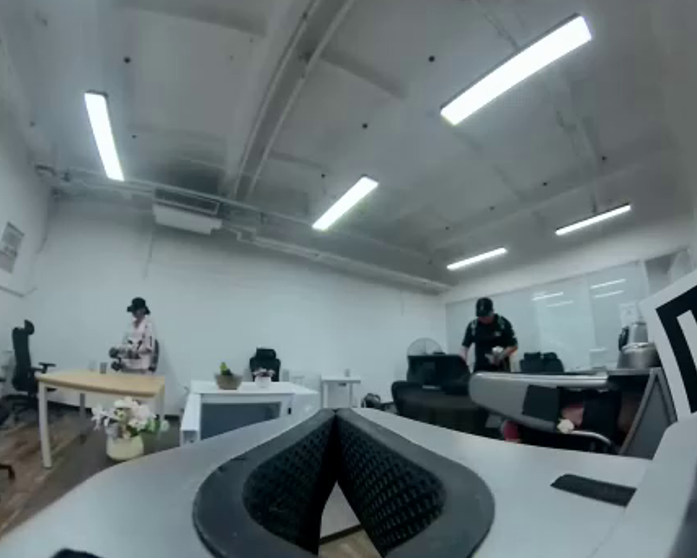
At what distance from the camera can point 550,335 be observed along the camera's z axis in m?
4.25

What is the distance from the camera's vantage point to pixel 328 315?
4.59 meters

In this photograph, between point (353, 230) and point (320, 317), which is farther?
point (353, 230)

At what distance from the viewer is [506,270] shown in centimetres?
525.2

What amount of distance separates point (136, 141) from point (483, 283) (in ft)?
23.17

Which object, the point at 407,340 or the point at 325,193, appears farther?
the point at 407,340

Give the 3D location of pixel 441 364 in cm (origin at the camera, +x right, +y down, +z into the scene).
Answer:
(48.9, 44.2, 121.4)

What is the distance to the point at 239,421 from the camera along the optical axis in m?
0.73

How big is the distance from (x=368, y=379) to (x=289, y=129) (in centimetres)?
446.0

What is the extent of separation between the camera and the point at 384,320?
5.30m

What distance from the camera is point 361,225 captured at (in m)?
5.09

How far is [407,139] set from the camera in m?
2.96

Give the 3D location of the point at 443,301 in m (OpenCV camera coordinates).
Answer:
(2.574, 0.585, 6.525)

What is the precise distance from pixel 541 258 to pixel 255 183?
5.75 metres

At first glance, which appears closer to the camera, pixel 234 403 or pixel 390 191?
pixel 234 403

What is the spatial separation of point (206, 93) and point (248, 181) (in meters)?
1.59

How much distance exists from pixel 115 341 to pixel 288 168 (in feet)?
11.77

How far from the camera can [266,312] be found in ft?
13.03

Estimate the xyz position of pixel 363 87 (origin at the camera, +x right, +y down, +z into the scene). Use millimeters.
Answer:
(186, -2011, 2240)

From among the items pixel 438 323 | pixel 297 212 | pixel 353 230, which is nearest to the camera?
pixel 297 212

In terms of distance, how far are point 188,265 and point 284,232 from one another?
1779mm

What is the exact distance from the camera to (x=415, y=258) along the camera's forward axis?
20.164 feet

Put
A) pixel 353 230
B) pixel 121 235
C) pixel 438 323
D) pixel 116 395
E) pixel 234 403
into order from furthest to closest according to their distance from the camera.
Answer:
pixel 438 323 > pixel 353 230 > pixel 121 235 > pixel 116 395 > pixel 234 403
